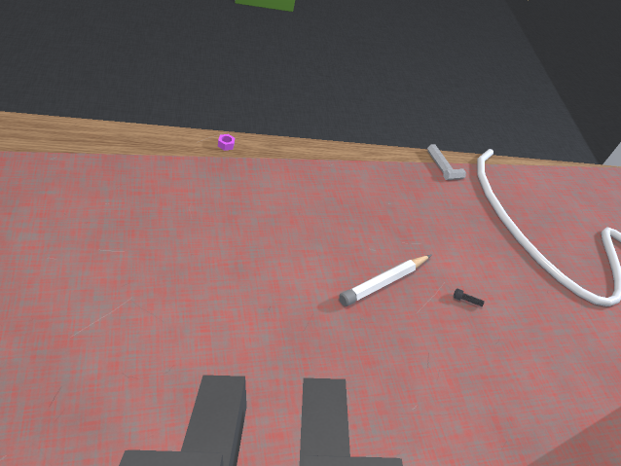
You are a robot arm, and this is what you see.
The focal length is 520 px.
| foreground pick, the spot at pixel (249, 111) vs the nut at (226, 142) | The nut at (226, 142). |
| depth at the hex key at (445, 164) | 47.1 centimetres. |
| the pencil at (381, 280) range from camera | 36.0 centimetres. |
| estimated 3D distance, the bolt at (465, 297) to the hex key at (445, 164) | 14.8 centimetres. |
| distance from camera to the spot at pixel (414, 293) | 37.0 centimetres. |
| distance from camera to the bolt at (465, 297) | 37.1 centimetres. |
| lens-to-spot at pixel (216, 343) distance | 31.1 centimetres. |
